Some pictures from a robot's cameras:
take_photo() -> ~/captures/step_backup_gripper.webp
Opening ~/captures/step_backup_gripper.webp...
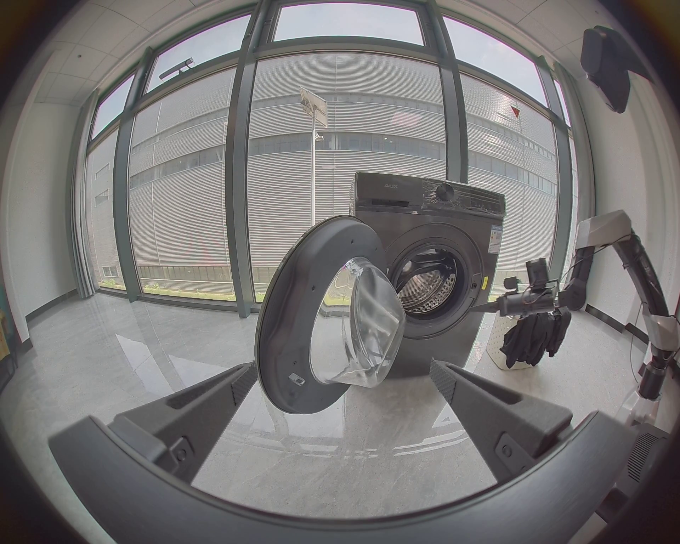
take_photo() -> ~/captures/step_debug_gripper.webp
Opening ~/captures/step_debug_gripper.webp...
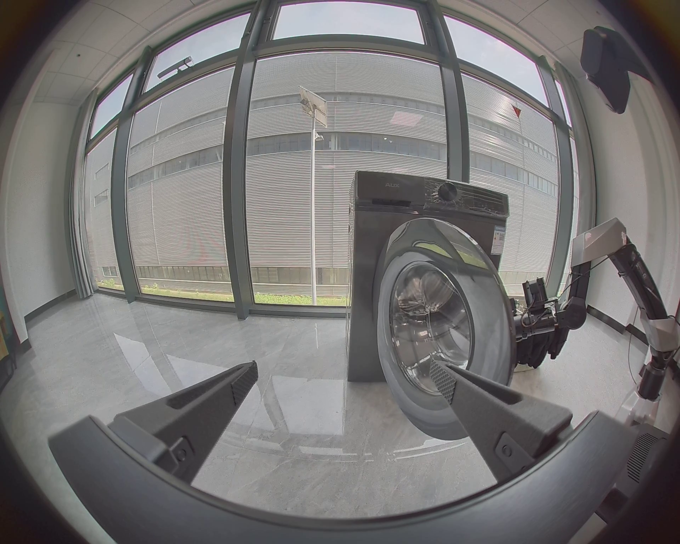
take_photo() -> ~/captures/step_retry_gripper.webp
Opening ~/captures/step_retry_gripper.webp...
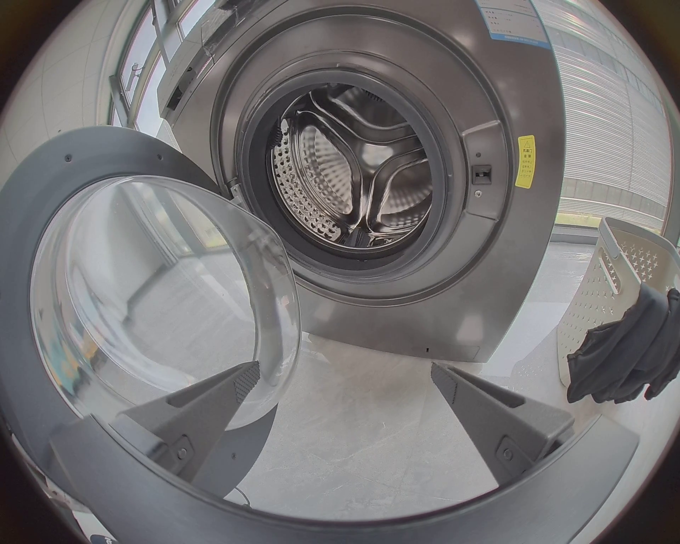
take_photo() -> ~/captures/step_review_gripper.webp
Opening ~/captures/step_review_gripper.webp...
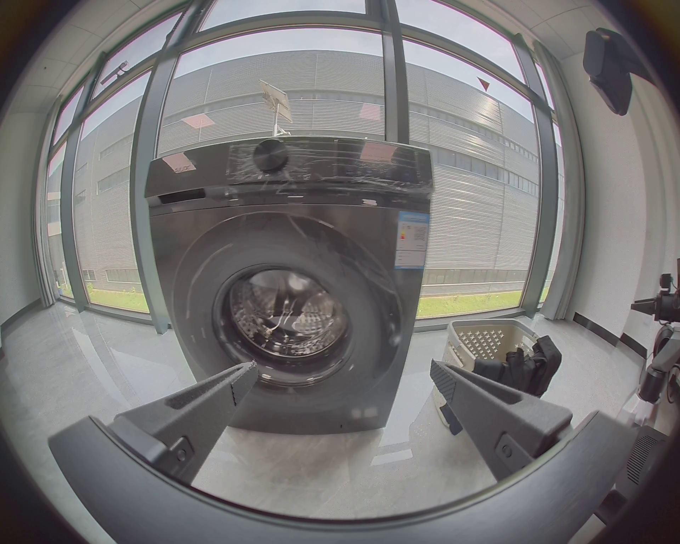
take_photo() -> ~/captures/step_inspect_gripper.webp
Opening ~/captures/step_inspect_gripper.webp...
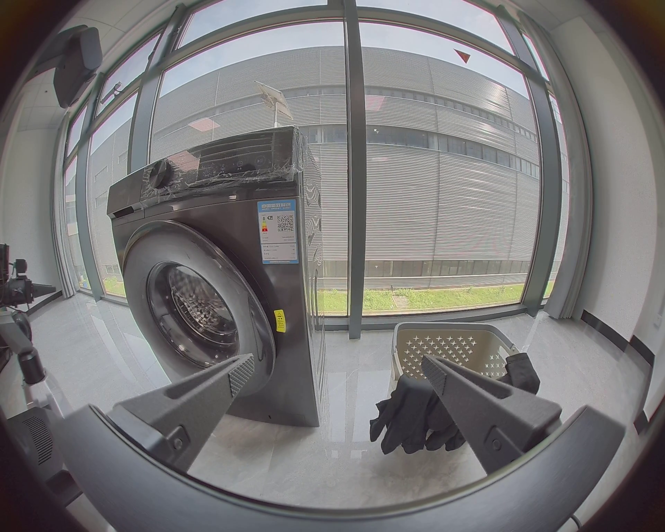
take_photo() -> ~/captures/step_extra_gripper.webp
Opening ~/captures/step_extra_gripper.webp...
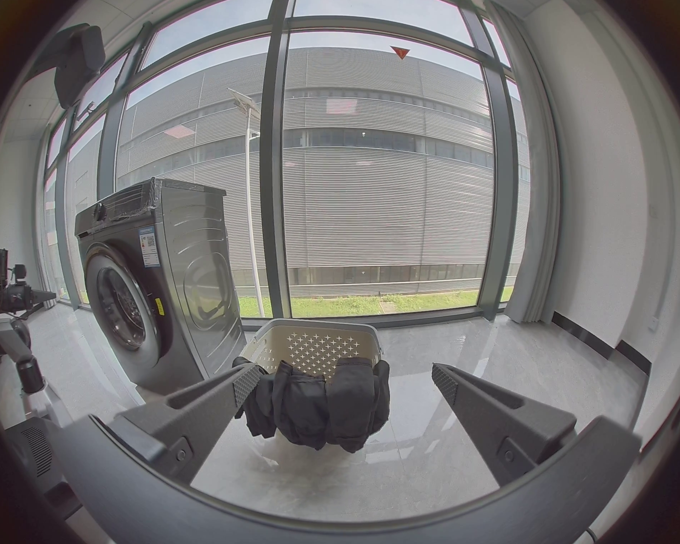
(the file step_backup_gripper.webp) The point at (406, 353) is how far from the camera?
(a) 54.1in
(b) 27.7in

b

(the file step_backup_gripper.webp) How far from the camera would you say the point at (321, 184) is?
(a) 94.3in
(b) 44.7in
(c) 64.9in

b

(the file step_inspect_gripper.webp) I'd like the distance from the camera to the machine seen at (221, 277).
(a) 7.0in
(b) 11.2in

b

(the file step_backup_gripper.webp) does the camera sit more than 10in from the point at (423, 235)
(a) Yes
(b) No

a

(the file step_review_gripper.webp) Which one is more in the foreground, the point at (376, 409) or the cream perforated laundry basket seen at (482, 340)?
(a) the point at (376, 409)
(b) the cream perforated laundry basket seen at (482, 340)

a

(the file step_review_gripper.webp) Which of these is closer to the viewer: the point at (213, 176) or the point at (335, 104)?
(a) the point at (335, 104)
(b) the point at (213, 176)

b

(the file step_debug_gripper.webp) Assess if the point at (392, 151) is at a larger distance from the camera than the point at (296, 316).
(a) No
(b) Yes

a

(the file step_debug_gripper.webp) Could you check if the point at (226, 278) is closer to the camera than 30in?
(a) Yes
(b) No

b

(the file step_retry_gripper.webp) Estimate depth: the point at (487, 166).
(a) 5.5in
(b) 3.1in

a

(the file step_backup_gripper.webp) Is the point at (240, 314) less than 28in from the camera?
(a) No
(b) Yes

a

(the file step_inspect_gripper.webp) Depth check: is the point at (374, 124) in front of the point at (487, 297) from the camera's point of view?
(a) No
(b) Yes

b

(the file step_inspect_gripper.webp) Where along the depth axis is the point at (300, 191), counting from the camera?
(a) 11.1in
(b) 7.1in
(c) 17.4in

a

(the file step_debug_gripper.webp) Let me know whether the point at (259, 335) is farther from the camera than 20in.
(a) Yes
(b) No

a

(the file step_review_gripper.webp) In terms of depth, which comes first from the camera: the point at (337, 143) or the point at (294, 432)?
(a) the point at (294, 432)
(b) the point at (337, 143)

b

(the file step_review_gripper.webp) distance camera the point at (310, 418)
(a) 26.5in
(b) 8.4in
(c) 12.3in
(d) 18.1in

d

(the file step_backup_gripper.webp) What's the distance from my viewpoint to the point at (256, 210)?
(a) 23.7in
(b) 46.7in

b

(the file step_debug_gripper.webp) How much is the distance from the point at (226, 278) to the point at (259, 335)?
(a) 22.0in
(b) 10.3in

a

